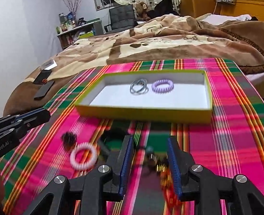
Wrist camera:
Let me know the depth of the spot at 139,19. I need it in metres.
roughly 2.250 metres
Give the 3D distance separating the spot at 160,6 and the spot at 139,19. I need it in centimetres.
roughly 45.7 centimetres
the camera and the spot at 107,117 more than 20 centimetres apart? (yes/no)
yes
